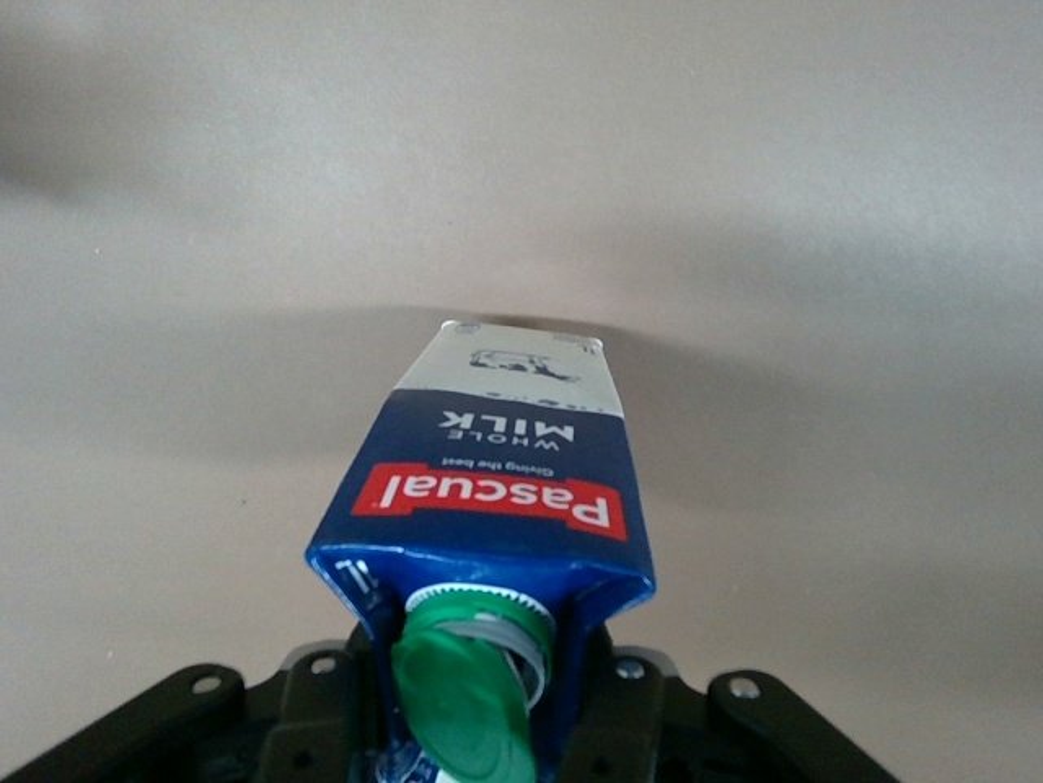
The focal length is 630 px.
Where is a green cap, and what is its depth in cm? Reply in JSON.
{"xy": [462, 694], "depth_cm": 10.7}
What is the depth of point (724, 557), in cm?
38.7
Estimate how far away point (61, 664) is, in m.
0.416
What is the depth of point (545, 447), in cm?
15.3
